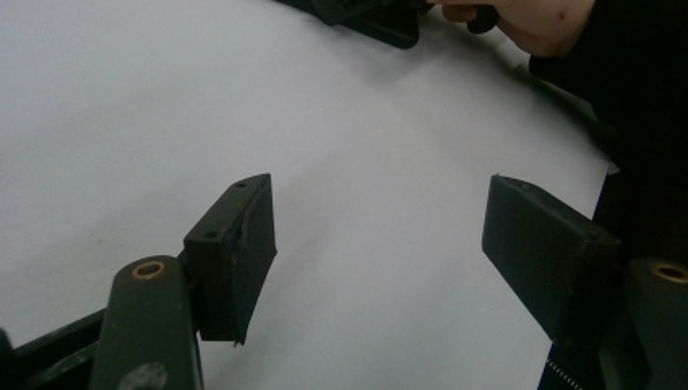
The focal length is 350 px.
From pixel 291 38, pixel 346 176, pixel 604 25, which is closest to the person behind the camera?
pixel 346 176

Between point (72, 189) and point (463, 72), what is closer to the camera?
point (72, 189)

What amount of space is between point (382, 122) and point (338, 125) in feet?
0.100

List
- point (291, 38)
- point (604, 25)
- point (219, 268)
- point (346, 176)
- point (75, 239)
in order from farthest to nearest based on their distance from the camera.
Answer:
point (604, 25) → point (291, 38) → point (346, 176) → point (75, 239) → point (219, 268)

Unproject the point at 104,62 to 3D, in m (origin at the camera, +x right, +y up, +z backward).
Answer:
(-0.115, 0.064, -0.168)

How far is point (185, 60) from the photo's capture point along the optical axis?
185 millimetres

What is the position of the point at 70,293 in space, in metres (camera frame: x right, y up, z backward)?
(-0.097, -0.035, -0.124)

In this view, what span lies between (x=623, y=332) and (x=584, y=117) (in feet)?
1.027

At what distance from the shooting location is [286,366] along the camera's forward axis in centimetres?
13.9

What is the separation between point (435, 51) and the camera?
0.892 ft

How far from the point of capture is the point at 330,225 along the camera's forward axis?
17.3 centimetres

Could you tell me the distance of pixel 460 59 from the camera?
0.280 m

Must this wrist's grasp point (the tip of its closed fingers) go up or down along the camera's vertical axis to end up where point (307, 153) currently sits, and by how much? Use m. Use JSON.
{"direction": "up", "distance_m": 0.024}

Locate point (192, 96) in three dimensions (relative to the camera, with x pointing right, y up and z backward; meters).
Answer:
(-0.077, 0.050, -0.177)

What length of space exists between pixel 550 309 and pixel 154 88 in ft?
0.603

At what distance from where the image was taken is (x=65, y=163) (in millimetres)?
142

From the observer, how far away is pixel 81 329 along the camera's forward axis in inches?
2.44

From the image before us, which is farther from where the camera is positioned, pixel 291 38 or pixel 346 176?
pixel 291 38

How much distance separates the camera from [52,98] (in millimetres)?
151

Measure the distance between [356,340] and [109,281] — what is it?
0.329ft

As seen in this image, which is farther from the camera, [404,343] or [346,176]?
[346,176]

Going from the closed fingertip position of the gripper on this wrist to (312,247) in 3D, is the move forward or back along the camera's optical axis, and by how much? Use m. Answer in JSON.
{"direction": "forward", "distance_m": 0.053}

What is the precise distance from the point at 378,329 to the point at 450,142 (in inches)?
5.19

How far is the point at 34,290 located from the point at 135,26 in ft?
0.446

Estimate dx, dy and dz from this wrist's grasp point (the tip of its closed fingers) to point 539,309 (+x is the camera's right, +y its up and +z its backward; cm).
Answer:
(3.6, -2.5, 3.0)

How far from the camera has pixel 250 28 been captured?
21.2 centimetres

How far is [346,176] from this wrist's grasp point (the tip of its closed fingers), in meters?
0.079
